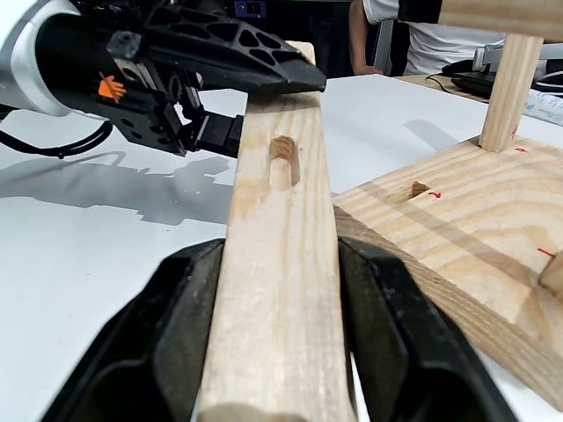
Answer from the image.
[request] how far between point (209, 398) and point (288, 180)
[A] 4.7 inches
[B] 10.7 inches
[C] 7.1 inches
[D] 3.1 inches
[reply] D
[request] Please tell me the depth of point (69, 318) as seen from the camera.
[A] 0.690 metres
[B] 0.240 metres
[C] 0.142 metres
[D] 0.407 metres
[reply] C
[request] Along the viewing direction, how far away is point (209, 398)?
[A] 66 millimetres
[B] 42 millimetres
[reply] A
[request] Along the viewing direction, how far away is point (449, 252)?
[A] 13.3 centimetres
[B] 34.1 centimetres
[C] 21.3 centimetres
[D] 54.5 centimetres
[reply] A
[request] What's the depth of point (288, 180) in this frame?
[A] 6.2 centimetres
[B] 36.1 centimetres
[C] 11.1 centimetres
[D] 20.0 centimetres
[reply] C
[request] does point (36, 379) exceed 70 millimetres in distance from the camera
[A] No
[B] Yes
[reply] B
